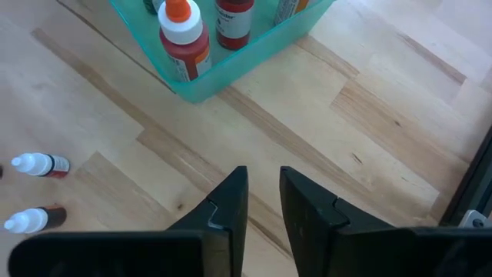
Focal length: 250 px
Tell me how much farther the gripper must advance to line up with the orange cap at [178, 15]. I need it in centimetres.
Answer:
Only counting the approach direction, the orange cap at [178, 15] is forward of the fingertip plane by 7.2 cm.
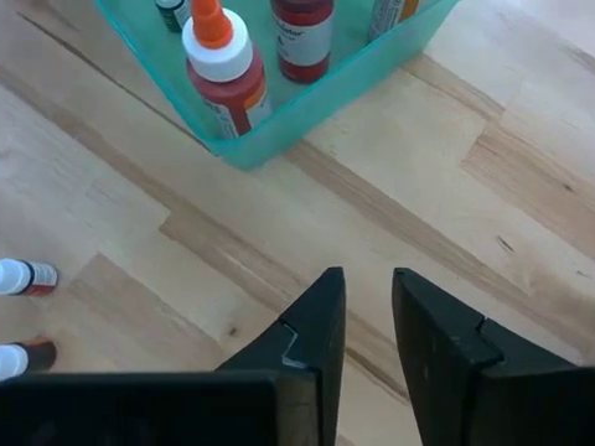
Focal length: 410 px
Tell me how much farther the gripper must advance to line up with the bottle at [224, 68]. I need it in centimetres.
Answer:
Only counting the approach direction, the bottle at [224, 68] is forward of the fingertip plane by 8.3 cm.
